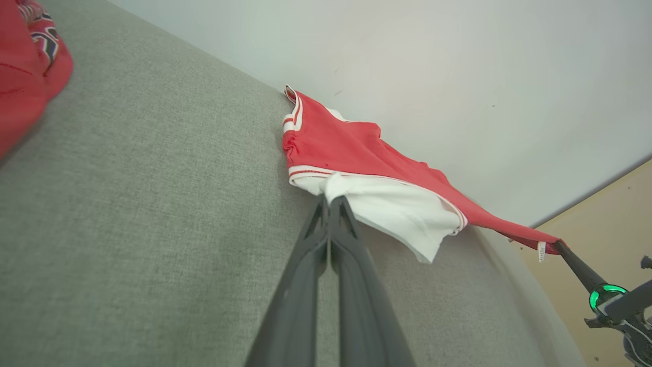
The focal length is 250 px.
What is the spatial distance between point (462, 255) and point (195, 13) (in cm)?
54.0

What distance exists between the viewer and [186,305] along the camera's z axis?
0.369 feet

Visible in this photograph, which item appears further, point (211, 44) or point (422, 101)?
point (422, 101)

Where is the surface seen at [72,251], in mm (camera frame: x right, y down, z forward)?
(-104, 31, 99)

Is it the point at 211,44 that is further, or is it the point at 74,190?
the point at 211,44

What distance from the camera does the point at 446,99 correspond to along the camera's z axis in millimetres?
560

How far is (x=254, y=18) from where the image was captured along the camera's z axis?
0.414m

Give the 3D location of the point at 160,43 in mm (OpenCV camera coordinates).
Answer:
(-159, -128, 236)

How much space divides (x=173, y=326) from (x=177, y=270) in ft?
0.080

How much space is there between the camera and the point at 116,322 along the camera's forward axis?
0.311 ft

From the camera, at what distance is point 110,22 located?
0.702ft

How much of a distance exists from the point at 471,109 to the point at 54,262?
68.6 cm

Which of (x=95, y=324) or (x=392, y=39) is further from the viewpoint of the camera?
(x=392, y=39)

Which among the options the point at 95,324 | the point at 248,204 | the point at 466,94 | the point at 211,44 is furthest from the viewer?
the point at 466,94

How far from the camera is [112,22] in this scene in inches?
8.50

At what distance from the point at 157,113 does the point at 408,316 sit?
0.241 m

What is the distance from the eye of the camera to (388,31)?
0.466 metres

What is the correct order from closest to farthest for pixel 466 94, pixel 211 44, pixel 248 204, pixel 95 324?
pixel 95 324 < pixel 248 204 < pixel 211 44 < pixel 466 94

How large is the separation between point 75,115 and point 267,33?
1.225ft

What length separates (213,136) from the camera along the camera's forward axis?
0.189 meters

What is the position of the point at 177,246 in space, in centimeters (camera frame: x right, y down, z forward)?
(-7.4, 3.5, 12.5)

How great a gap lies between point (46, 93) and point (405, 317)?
10.72 inches

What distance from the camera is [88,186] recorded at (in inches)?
4.61
